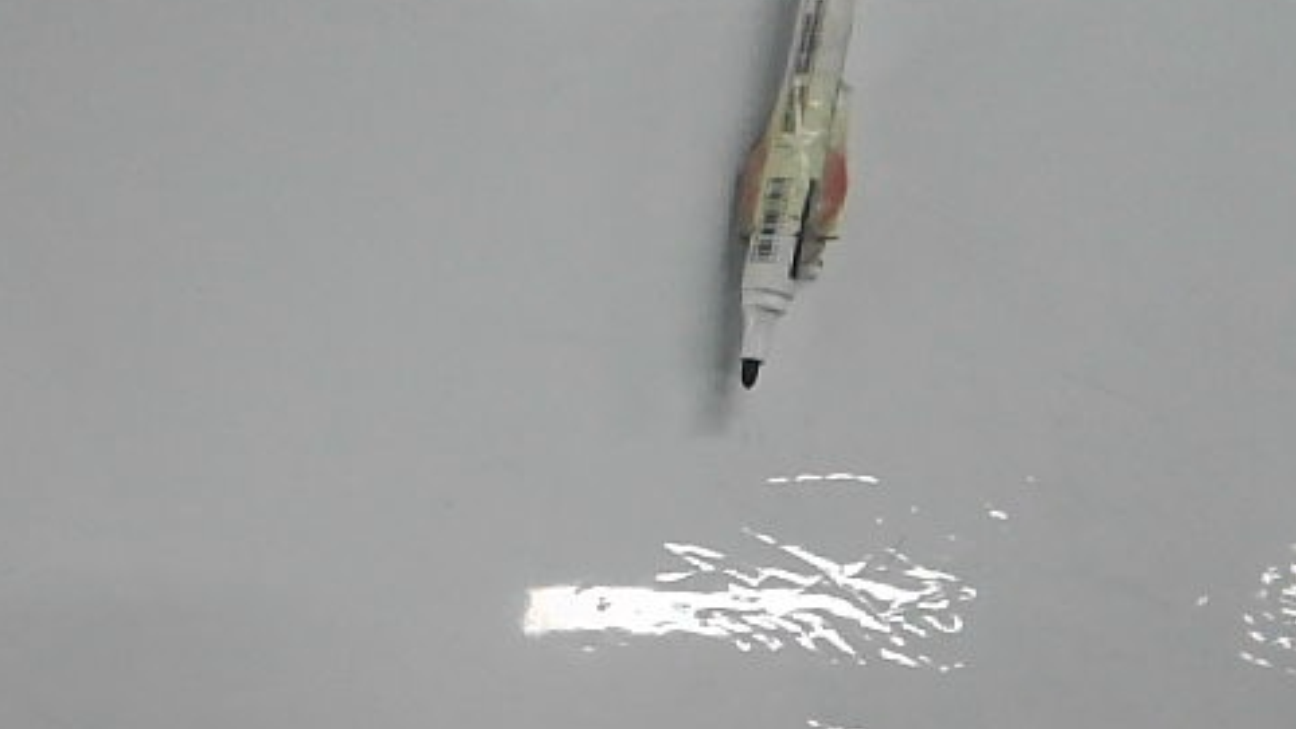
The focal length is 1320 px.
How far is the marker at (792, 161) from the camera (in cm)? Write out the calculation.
True size ≈ 2.6 cm
Endpoints: (748, 157), (844, 166)
Apparent size = sqrt((844 - 748)^2 + (166 - 157)^2) = 96 px
Depth = focal length * true size / apparent size = 1320 * 2.6 / 96 = 35.8 cm
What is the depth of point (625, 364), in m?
0.38
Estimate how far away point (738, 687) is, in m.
0.38
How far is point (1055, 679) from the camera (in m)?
0.38
